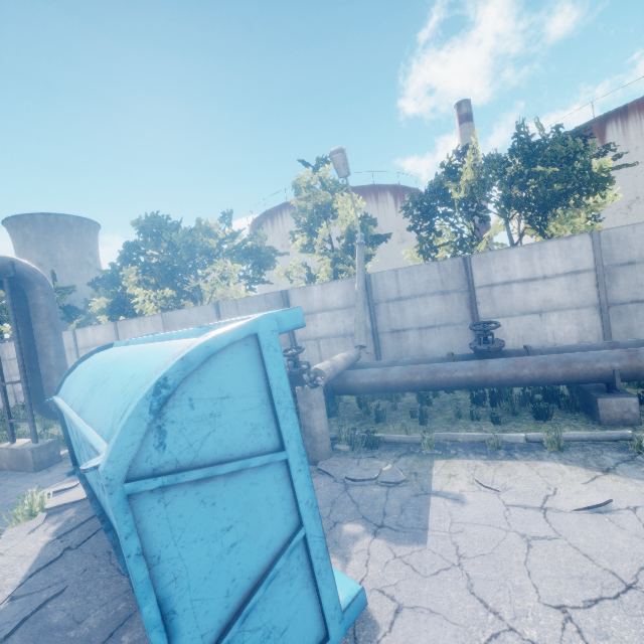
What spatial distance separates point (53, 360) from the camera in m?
8.53

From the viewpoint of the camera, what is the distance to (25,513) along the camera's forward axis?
17.7 feet

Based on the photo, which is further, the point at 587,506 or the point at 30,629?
the point at 587,506

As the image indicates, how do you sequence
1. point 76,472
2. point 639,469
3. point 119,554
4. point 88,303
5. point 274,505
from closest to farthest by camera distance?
point 274,505, point 119,554, point 639,469, point 76,472, point 88,303

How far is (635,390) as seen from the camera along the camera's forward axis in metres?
7.16

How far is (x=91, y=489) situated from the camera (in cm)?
479

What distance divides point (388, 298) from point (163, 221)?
11.4m

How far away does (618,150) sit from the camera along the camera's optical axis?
190 ft

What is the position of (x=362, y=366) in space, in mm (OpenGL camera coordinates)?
(1059, -1164, -8367)

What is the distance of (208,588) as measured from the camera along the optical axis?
81.5 inches

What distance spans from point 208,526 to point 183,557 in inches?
7.9

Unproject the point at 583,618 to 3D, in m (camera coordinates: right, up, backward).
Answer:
(2.12, -2.41, -2.62)

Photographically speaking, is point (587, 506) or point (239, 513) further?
point (587, 506)

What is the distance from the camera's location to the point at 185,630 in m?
1.96

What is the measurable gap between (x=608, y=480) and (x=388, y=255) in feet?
250

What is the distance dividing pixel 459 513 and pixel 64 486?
749 centimetres

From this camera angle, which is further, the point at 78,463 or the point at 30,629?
the point at 78,463

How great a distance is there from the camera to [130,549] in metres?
1.77

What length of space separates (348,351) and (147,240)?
12838 mm

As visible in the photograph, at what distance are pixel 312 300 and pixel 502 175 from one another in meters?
8.57

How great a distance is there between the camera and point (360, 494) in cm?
481

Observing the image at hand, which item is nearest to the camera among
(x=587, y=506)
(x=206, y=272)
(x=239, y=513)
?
(x=239, y=513)

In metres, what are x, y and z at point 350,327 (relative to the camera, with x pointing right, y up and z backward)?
(0.93, -0.18, -10.48)
